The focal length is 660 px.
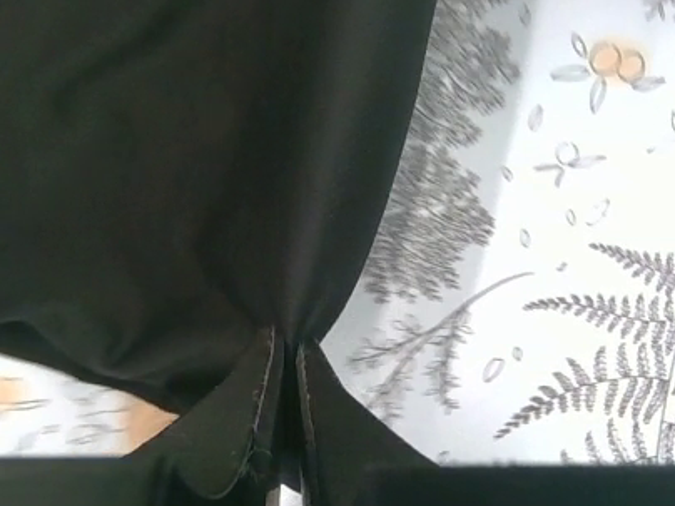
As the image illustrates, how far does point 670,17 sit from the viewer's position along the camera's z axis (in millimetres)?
211

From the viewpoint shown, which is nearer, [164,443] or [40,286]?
[164,443]

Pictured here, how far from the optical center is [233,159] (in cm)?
21.4

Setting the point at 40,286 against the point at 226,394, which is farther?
the point at 40,286

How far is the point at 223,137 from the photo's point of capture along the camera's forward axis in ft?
0.706

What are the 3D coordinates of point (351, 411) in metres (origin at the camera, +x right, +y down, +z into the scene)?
(0.002, 0.024, 0.097)

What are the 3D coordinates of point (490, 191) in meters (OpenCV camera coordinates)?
(0.049, -0.020, 0.216)

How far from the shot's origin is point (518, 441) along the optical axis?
0.215 m

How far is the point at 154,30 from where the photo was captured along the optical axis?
0.716 feet

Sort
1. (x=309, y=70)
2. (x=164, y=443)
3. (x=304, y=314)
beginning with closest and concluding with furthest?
(x=164, y=443) < (x=304, y=314) < (x=309, y=70)

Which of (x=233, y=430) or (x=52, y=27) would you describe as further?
(x=52, y=27)

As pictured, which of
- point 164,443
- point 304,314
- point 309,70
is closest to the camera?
point 164,443

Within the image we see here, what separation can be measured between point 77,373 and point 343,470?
0.175 meters

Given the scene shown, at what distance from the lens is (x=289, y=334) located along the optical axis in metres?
0.147

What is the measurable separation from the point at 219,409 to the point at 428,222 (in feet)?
0.438

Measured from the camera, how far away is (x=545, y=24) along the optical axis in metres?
0.214

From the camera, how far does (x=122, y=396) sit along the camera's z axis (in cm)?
22.6

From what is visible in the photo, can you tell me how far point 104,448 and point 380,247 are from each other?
4.76 inches

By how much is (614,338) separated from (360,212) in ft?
0.333

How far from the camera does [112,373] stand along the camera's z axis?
21.9 cm

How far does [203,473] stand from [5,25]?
8.10 inches

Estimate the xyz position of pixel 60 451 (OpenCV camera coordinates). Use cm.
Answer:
(-10.0, 7.2, 22.9)
